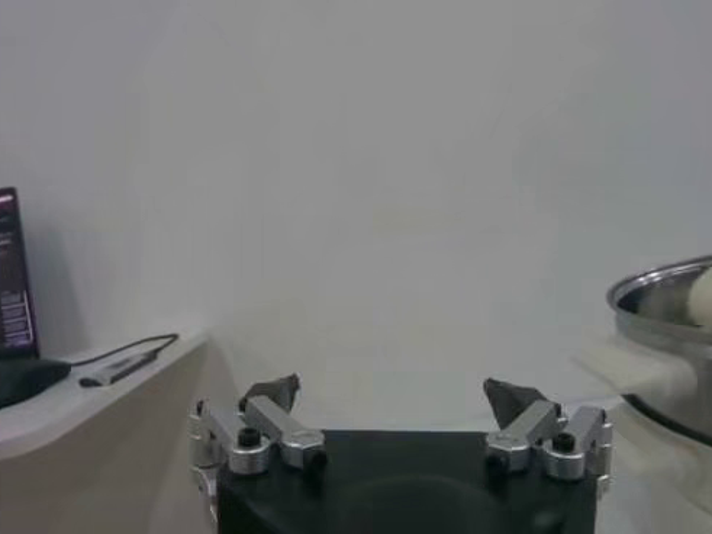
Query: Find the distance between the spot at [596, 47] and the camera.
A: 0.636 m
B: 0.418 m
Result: A
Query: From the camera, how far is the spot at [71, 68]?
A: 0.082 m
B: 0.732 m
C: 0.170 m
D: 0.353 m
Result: B
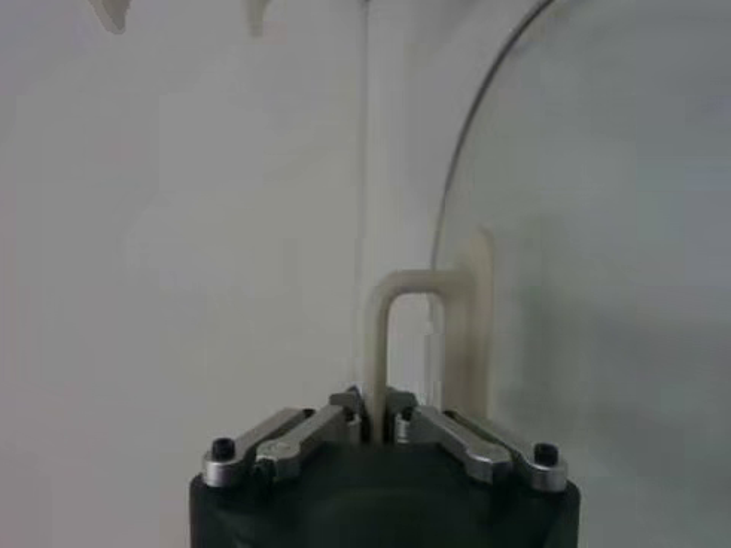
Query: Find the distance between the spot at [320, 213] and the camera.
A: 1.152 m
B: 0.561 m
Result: B
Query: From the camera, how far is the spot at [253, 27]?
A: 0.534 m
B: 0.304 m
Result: A
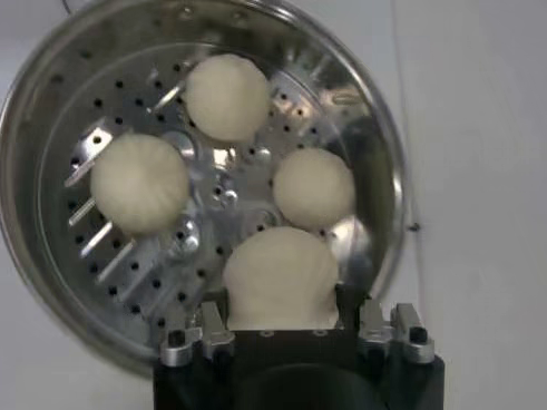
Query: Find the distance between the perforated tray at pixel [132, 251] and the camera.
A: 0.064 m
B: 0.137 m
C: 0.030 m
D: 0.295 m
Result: D
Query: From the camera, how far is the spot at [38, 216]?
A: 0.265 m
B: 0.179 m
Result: A
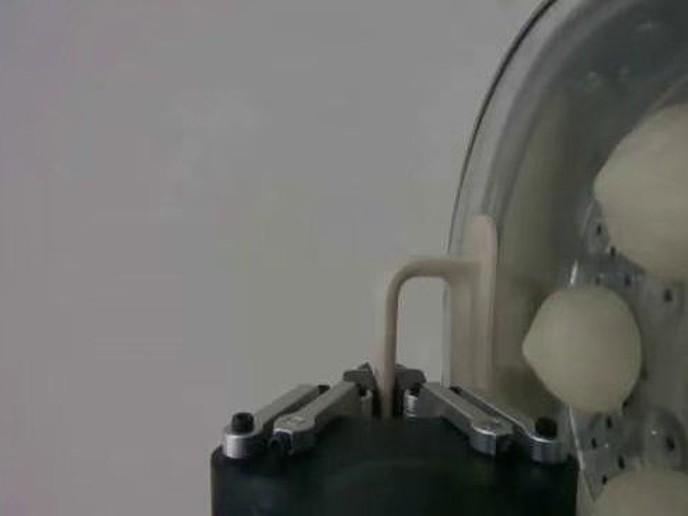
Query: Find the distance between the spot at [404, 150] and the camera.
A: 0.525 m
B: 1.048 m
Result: A
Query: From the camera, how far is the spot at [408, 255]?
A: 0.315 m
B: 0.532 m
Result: B
